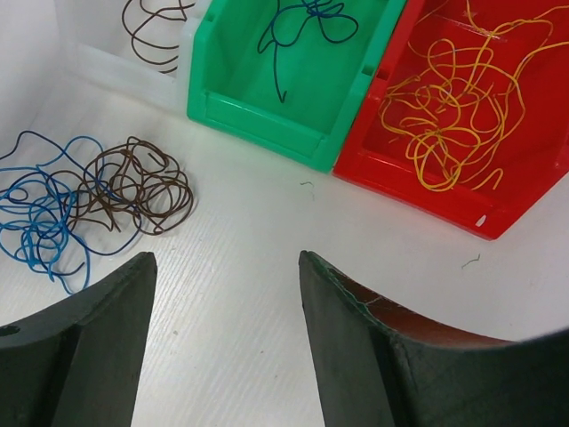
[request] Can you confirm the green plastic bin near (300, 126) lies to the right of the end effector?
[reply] Yes.
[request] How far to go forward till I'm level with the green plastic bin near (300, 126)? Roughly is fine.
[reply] 14 centimetres.
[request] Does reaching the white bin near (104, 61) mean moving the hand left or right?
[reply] Left.
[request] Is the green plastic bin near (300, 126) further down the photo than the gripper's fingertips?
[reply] No.
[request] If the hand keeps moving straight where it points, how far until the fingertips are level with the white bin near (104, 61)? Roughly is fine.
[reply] 21 centimetres.
